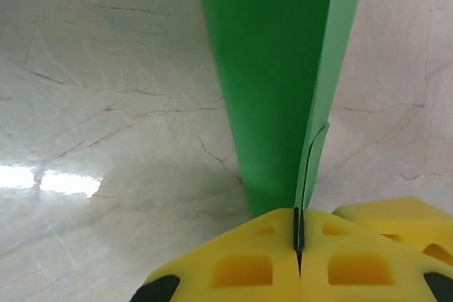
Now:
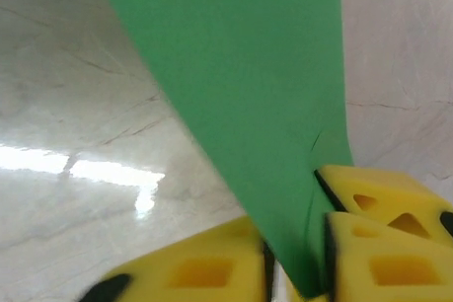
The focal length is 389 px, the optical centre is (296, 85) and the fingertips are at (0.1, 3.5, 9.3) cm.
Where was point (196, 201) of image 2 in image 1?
[159, 211]
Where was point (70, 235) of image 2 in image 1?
[24, 252]
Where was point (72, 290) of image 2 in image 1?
out of view
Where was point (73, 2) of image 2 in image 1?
[17, 11]
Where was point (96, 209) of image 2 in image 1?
[51, 225]
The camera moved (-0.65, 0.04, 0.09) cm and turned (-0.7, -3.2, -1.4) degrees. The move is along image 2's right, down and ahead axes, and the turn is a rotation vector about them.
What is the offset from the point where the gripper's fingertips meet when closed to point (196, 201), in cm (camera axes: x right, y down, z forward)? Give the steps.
Match in image 1: (159, 211)
Lens distortion: small, but the parallax is too slight for a reliable depth
Depth: about 14.6 cm
Right of the camera = (x - centre x) * depth / focal length = (196 - 296) * 14.6 / 389 = -3.8 cm
Down from the camera = (y - centre y) * depth / focal length = (201 - 85) * 14.6 / 389 = 4.4 cm
From the fingertips = (right, down, depth) - fingertips = (-3.8, 4.4, 14.6) - (0.1, 3.5, 9.3) = (-3.9, 0.9, 5.3) cm
Is that point where the fingertips would close? no
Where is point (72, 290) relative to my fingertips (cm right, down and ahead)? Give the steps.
Match in image 1: out of view, so can't triangulate
Depth: about 13.0 cm
Right of the camera: about -7.6 cm
Down from the camera: about 7.0 cm
From the fingertips = (right, down, depth) - fingertips = (-7.6, 7.0, 13.0) - (0.1, 3.5, 9.3) = (-7.7, 3.5, 3.7) cm
Is that point where the fingertips would close? no
